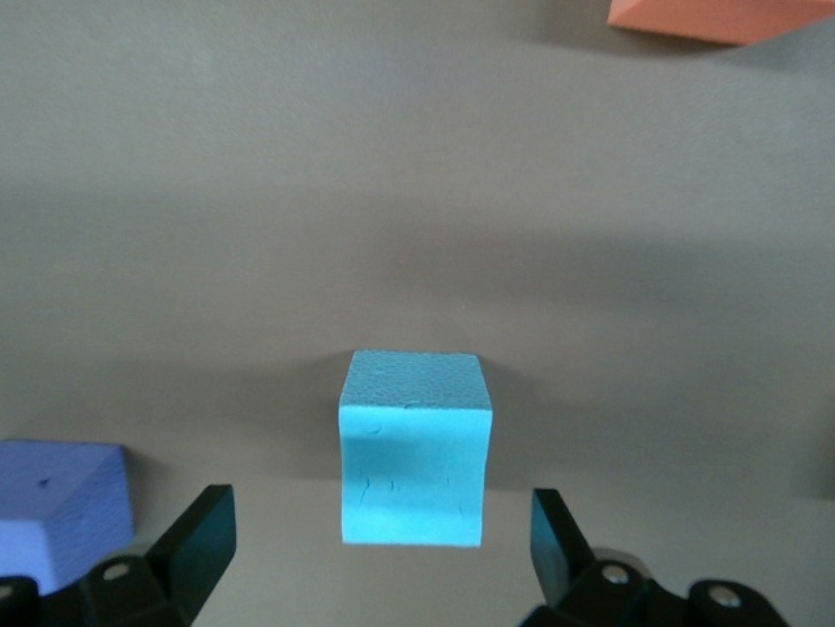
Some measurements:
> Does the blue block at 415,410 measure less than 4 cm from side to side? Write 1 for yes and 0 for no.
0
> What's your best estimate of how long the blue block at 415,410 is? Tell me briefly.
Around 8.1 cm, longest side.
